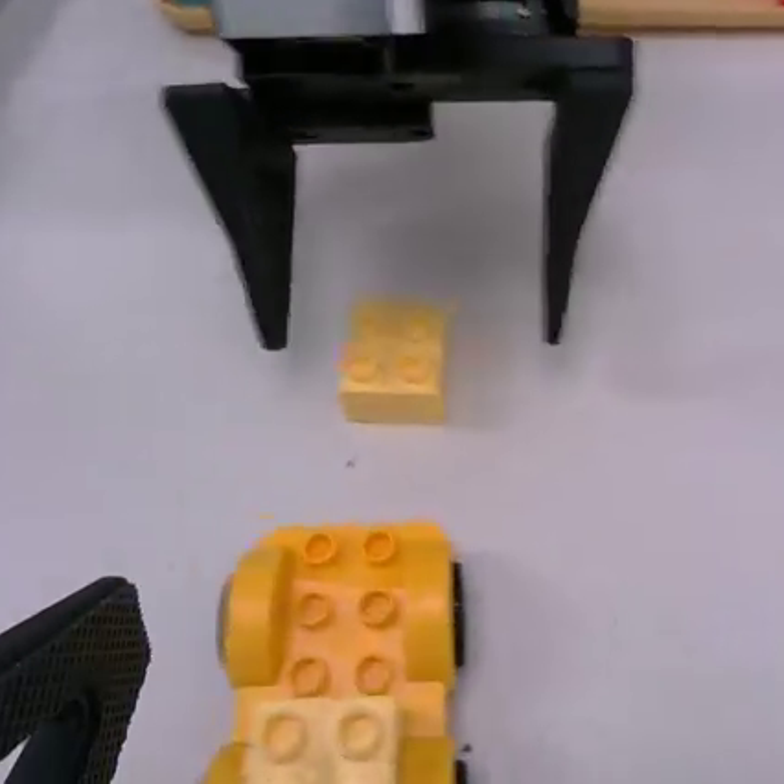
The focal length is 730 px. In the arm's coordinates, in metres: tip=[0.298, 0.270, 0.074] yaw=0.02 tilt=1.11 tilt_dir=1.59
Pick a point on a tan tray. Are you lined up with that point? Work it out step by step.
Tan tray: pixel (683, 4)
Where the gripper would land, going straight down: (487, 756)
Offset right in the image: about 0.109 m
Offset up in the image: about 0.357 m
Image right, in the arm's axes = (cos(yaw), sin(yaw)) = (cos(0.02), sin(0.02)) = (1.000, 0.020)
Image up, in the arm's axes = (-sin(yaw), cos(yaw)) = (-0.020, 1.000)
Move = offset right * image right + offset up * image up = 0.109 * (1.000, 0.020) + 0.357 * (-0.020, 1.000) = (0.102, 0.359) m
New position = tip + move = (0.298, 0.270) + (0.102, 0.359) = (0.400, 0.629) m
Distance to move = sqrt(0.102^2 + 0.359^2) = 0.373 m
Lined up (within 0.02 m)? 0.373 >= 0.02, so no
